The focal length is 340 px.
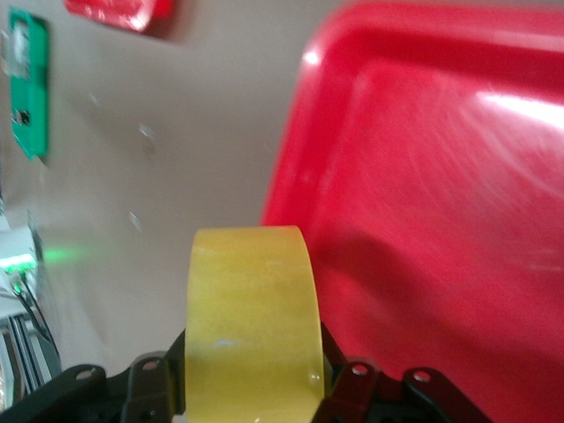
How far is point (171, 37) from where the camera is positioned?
0.371m

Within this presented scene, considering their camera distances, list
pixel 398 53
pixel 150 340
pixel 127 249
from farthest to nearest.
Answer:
pixel 127 249, pixel 150 340, pixel 398 53

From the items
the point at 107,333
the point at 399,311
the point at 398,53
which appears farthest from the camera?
the point at 107,333

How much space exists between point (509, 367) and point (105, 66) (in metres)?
0.596

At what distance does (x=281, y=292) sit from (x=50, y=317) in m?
1.099

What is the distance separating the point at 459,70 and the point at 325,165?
95 mm

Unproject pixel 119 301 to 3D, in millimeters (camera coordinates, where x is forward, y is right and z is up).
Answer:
(551, -268, -145)

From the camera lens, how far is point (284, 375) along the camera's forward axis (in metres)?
0.116

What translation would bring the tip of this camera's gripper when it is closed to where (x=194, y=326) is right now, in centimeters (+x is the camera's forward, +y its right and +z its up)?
(-4.4, -2.1, 2.0)

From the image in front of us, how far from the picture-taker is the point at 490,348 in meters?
0.172

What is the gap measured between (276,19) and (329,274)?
196 millimetres

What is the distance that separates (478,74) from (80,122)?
25.94 inches

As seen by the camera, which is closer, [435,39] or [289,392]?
[289,392]

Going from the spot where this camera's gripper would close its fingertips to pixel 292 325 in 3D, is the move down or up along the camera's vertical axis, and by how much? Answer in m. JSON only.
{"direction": "up", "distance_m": 0.020}

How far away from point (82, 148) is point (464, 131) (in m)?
0.650

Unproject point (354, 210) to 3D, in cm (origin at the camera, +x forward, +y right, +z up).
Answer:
(22.3, 4.6, 0.2)

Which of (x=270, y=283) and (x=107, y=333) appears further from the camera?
(x=107, y=333)

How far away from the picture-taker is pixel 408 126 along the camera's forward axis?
19.3cm

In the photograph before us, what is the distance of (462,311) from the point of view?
0.590 ft

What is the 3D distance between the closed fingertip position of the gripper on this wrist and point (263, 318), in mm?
47

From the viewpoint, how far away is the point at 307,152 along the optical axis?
0.222 m

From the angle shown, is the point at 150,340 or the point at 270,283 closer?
the point at 270,283

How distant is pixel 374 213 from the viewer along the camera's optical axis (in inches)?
8.37

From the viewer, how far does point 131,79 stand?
451mm

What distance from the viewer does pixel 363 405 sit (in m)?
0.091

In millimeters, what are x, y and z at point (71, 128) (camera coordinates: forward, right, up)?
(661, -415, 166)

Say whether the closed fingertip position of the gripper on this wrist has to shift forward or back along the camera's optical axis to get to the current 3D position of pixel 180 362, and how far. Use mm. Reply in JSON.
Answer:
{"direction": "back", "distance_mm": 35}
